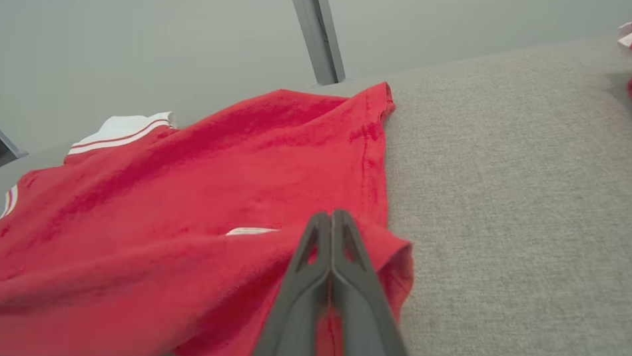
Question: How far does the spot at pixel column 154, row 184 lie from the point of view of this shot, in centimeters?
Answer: Its depth is about 27 centimeters.

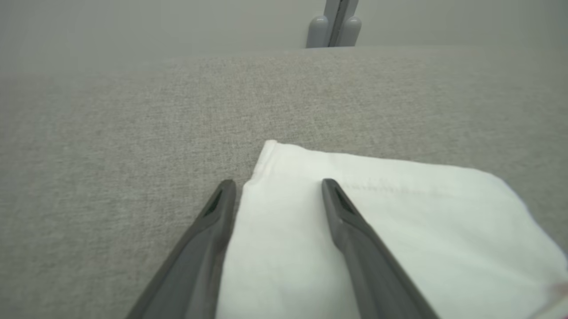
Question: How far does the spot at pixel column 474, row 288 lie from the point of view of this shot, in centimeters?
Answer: Its depth is about 8 centimeters.

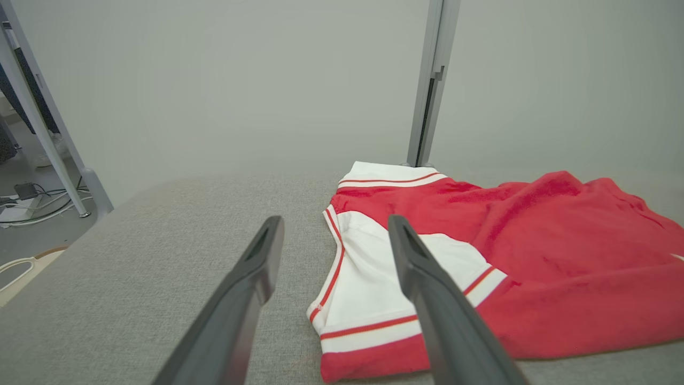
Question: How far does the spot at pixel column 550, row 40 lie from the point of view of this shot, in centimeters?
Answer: Its depth is about 63 centimeters.

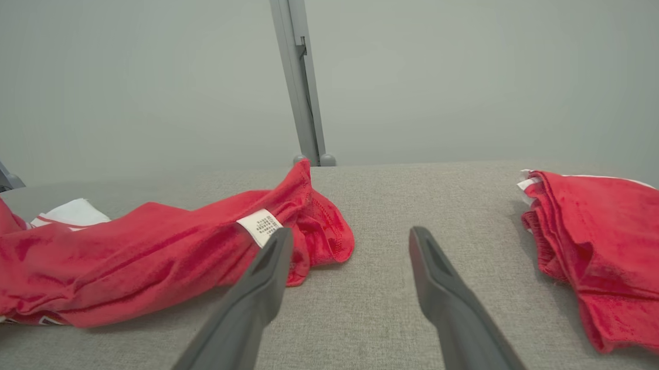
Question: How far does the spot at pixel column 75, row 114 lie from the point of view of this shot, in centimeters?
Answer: Its depth is about 80 centimeters.

